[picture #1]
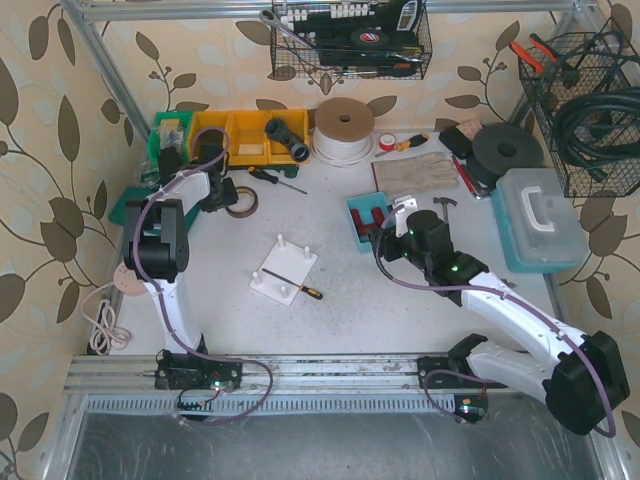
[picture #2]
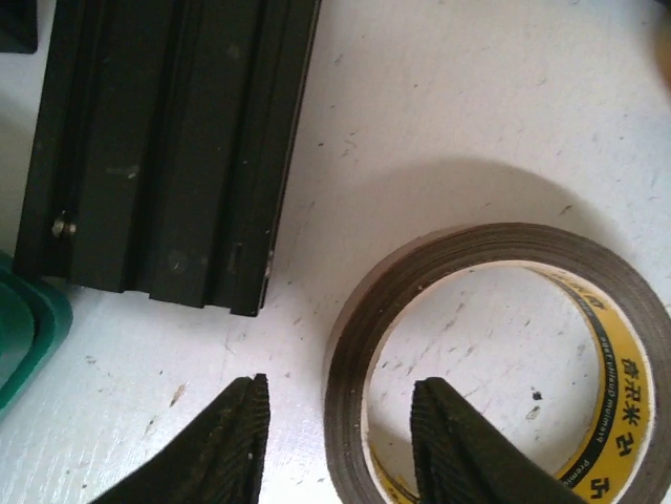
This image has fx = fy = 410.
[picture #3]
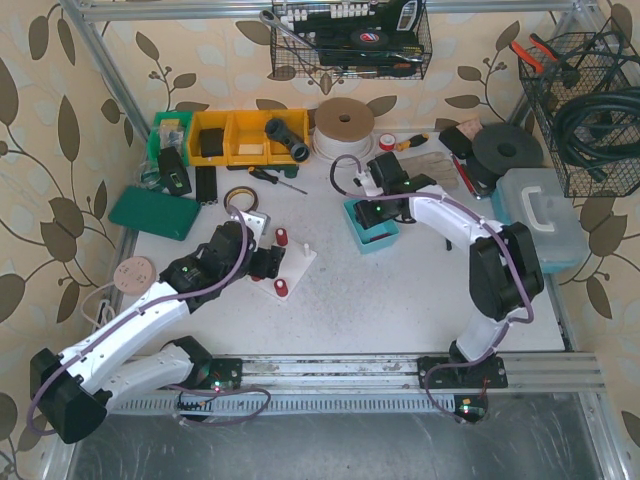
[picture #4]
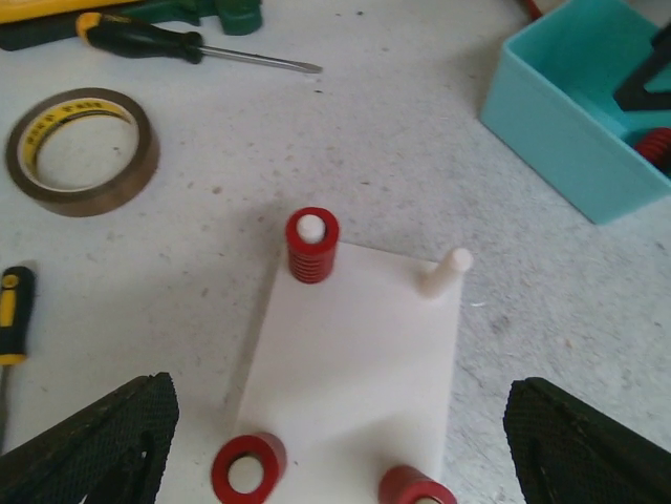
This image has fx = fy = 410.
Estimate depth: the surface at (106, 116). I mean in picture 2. 3.9 in
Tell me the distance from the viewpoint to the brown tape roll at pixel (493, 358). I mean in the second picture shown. 5.0 in
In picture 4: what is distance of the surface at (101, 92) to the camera 12.0 in
